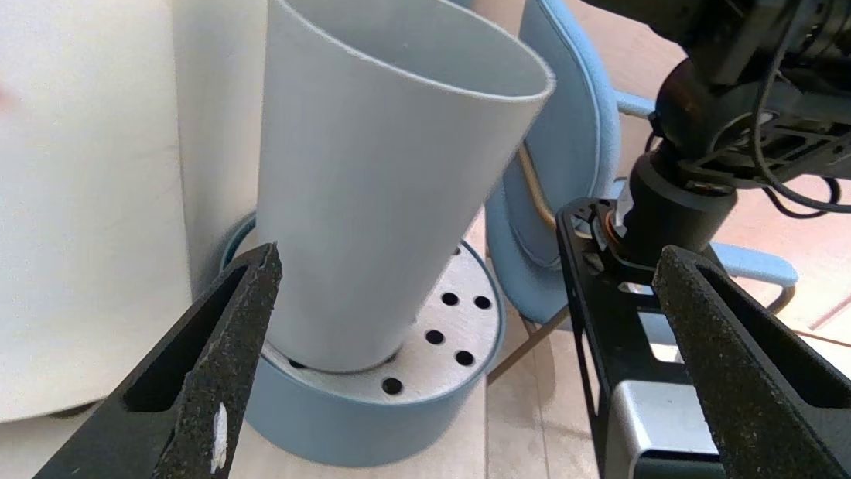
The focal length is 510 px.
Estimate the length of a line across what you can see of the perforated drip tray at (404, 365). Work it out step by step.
Physical size ~ 11.2 cm
Edge pixels: (266, 439), (505, 312)
Size in pixels = sqrt((505 - 266)**2 + (439 - 312)**2) = 271 px
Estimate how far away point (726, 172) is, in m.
0.363
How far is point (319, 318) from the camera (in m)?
0.159
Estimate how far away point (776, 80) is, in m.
0.318
